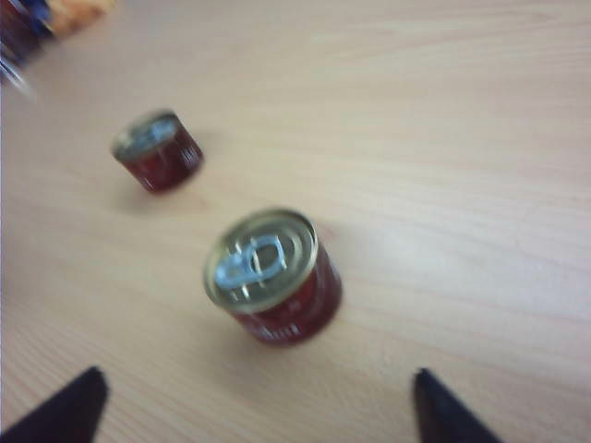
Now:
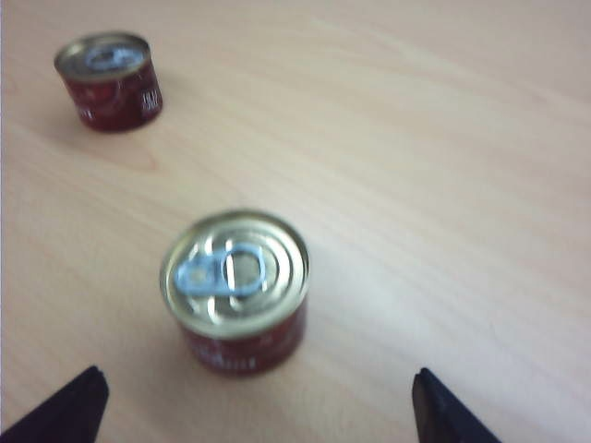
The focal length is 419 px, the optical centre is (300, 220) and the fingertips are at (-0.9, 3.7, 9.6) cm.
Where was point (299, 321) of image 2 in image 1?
[325, 285]
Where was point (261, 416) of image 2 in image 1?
[316, 370]
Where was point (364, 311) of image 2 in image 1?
[392, 265]
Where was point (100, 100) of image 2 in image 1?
[152, 170]
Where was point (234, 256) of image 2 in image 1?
[258, 249]
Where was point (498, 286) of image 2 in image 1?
[519, 205]
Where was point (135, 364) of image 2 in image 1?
[213, 355]
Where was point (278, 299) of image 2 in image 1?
[296, 271]
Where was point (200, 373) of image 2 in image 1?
[261, 348]
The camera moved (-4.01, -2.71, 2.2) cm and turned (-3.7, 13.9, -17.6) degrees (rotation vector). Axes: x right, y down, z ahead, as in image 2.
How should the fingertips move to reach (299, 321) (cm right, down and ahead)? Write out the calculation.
In image 1: (325, 285)
Lens distortion: small
Corrected for the turn = (325, 285) rotated by (3.7, -13.9, 17.6) degrees = (207, 248)
Shift in x = 207 - 299 = -92 px
Pixels from centre = 207 - 300 = -93 px
Depth = (focal length · move right - pixels from centre · move ahead) / shift = (419 · (-4.01) - (-93) · 2.2) / (-92) = (-1680.19 - (-204.6)) / (-92) = -1475.59 / (-92) = 16.0 cm
Right of the camera = (x - centre x) · depth / focal length = (299 - 300) · 16.0 / 419 = 0.0 cm
Down from the camera = (y - centre y) · depth / focal length = (321 - 220) · 16.0 / 419 = 3.9 cm
Offset = (right, down, depth) - fingertips = (0.0, 3.9, 16.0) - (-0.9, 3.7, 9.6) = (0.9, 0.2, 6.4) cm
Would closing now pinch that exact spot? no
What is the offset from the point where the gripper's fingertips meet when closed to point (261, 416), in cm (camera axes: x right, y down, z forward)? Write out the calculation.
In image 1: (316, 370)
Lens distortion: small
Corrected for the turn = (316, 370) rotated by (3.7, -13.9, 17.6) degrees = (172, 327)
Shift in x = 172 - 261 = -89 px
Pixels from centre = 172 - 300 = -128 px
Depth = (focal length · move right - pixels from centre · move ahead) / shift = (419 · (-4.01) - (-128) · 2.2) / (-89) = (-1680.19 - (-281.6)) / (-89) = -1398.59 / (-89) = 15.7 cm
Right of the camera = (x - centre x) · depth / focal length = (261 - 300) · 15.7 / 419 = -1.5 cm
Down from the camera = (y - centre y) · depth / focal length = (416 - 220) · 15.7 / 419 = 7.3 cm
Offset = (right, down, depth) - fingertips = (-1.5, 7.3, 15.7) - (-0.9, 3.7, 9.6) = (-0.6, 3.6, 6.1) cm
Would closing now pinch that exact spot? no
